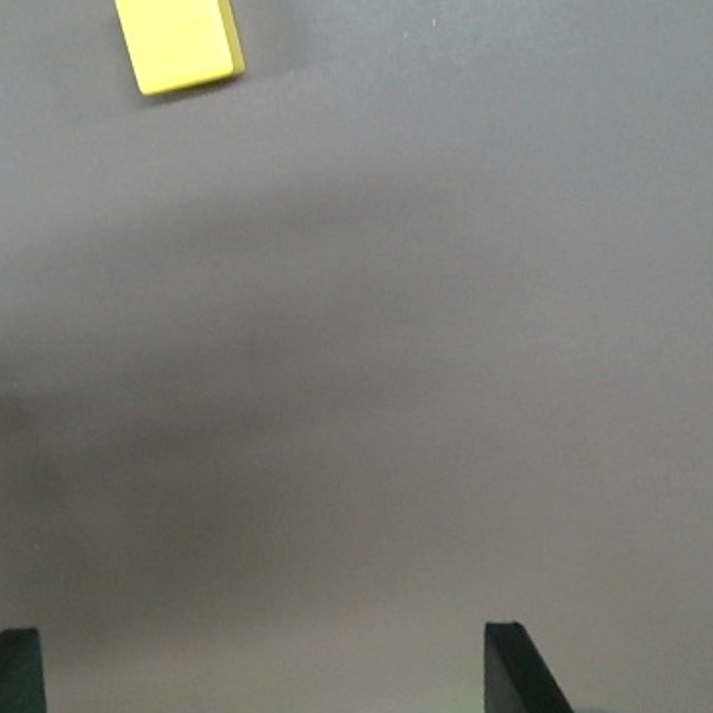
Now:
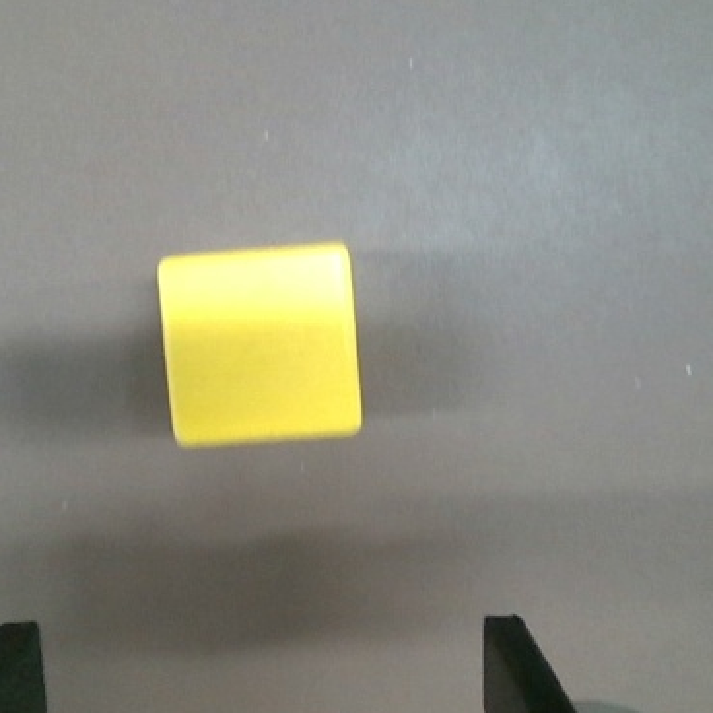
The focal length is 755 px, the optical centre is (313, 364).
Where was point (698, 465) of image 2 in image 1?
[448, 85]
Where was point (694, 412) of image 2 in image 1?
[441, 53]
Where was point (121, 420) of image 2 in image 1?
[113, 104]
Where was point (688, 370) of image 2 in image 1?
[435, 26]
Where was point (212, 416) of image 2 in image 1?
[157, 77]
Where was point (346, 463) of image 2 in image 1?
[245, 111]
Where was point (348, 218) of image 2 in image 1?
out of view
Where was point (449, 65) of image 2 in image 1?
out of view
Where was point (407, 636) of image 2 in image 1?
[295, 212]
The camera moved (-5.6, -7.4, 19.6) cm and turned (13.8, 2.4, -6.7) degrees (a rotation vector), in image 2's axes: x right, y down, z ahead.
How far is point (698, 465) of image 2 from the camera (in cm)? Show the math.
Same point in image 1: (448, 85)
Lens distortion: small
Corrected for the turn = (448, 85) rotated by (-13.8, -2.4, 6.7) degrees = (429, 294)
Parallax in x = 429 - 698 = -269 px
Pixels from centre = 429 - 313 = 116 px
Depth = (focal length * move right - pixels from centre * move ahead) / parallax = (755 * (-5.6) - 116 * 19.6) / (-269) = (-4228 - 2273.6) / (-269) = -6501.6 / (-269) = 24.2 cm
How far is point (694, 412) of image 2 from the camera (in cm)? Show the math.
Same point in image 1: (441, 53)
Lens distortion: small
Corrected for the turn = (441, 53) rotated by (-13.8, -2.4, 6.7) degrees = (424, 265)
Parallax in x = 424 - 694 = -270 px
Pixels from centre = 424 - 313 = 111 px
Depth = (focal length * move right - pixels from centre * move ahead) / parallax = (755 * (-5.6) - 111 * 19.6) / (-270) = (-4228 - 2175.6) / (-270) = -6403.6 / (-270) = 23.7 cm
